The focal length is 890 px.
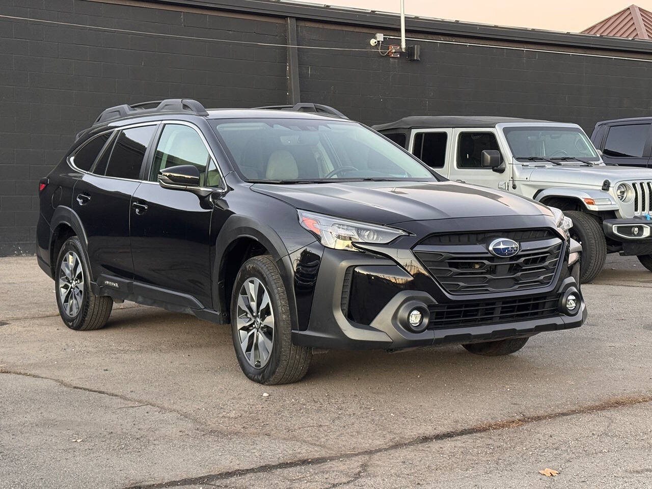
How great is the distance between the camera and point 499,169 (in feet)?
36.0

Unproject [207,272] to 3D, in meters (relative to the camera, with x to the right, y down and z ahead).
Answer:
(-0.78, 0.19, 5.82)

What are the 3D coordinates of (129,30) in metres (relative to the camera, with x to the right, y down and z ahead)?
(-3.18, -3.47, 14.38)

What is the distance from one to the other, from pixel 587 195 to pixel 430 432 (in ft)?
20.3

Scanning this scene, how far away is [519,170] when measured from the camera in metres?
10.8

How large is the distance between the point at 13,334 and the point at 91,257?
3.11 ft

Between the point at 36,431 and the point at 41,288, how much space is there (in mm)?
5804

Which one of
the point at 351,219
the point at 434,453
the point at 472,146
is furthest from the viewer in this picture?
the point at 472,146

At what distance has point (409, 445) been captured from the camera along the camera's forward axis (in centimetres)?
435

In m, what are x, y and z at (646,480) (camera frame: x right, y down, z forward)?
(1.37, 1.01, 3.81)

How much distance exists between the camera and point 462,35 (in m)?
17.6

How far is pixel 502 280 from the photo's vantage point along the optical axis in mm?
5113

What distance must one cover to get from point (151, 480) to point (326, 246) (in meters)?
1.67

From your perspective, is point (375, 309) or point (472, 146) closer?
point (375, 309)

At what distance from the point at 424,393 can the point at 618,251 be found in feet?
20.0

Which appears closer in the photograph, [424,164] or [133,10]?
[424,164]

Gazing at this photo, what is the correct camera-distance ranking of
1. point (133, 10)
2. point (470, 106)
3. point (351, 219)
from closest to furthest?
point (351, 219) → point (133, 10) → point (470, 106)

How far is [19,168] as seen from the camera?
1359cm

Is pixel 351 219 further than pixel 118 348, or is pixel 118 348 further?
pixel 118 348

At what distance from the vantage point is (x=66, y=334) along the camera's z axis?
7.37 metres

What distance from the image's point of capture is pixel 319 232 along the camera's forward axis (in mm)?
5008

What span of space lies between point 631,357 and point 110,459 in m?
3.79

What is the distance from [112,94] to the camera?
14266 millimetres
